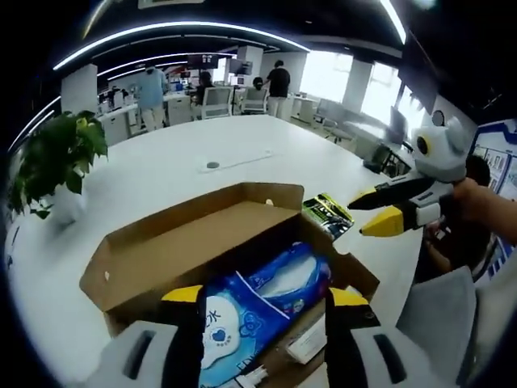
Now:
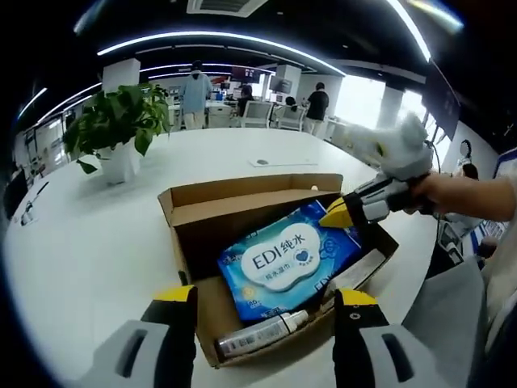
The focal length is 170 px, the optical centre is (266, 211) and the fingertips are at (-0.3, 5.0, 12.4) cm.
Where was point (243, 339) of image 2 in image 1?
out of view
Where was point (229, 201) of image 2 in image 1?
[170, 237]
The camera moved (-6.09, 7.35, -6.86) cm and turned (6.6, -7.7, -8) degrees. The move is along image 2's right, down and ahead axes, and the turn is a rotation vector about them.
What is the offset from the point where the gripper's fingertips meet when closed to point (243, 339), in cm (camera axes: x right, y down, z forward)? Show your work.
In image 1: out of view, so can't triangulate
Depth by eye: about 14.0 cm
Right of the camera: about -2.4 cm
Down from the camera: about 13.5 cm
Offset = (right, down, depth) - fingertips = (-2.4, 13.5, 14.0) - (-0.3, 5.0, 12.4) = (-2.1, 8.5, 1.6) cm
Would closing now pinch that exact spot? no
